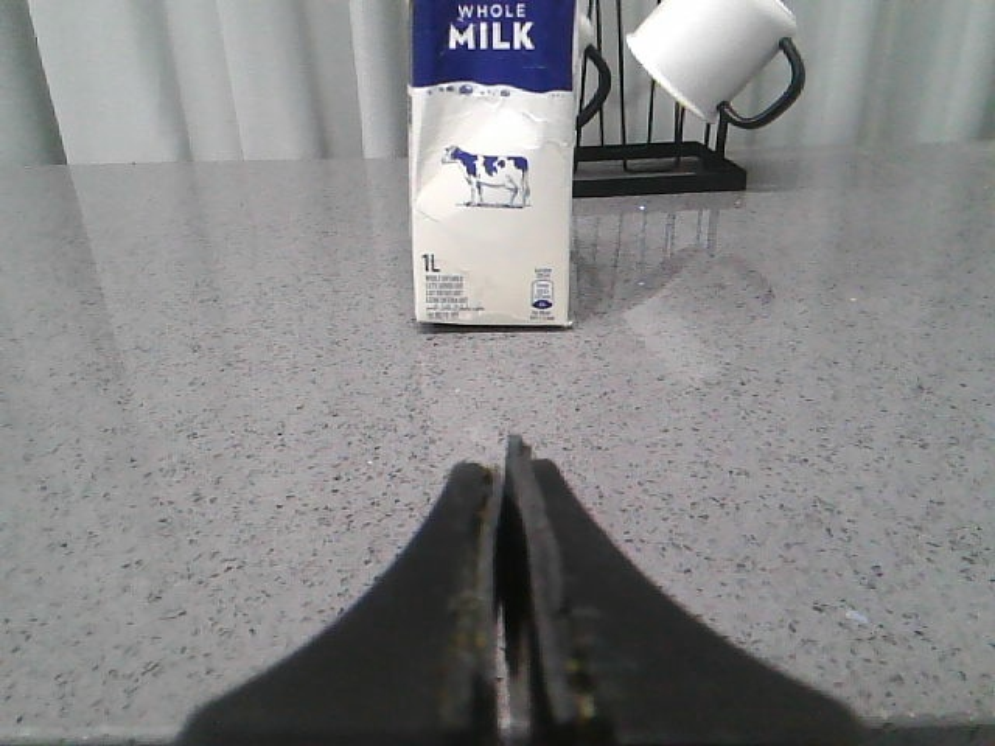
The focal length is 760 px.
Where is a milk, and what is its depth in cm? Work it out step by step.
Pixel: (492, 62)
Edge pixels: (411, 160), (571, 163)
Size in the image = √((571 - 411)² + (163 - 160)²) = 160 px
Real size ≈ 7.0 cm
Depth = focal length · real size / size in the image = 760 · 7.0 / 160 = 33.2 cm
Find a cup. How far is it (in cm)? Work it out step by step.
Pixel: (703, 47)
Edge pixels: (641, 64), (802, 64)
Size in the image = 802 - 641 = 161 px
Real size ≈ 10.9 cm
Depth = focal length · real size / size in the image = 760 · 10.9 / 161 = 51.5 cm
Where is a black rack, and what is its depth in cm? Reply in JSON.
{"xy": [627, 162], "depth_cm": 68.6}
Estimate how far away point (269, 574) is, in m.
0.22
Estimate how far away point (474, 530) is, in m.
0.09
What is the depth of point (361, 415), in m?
0.30
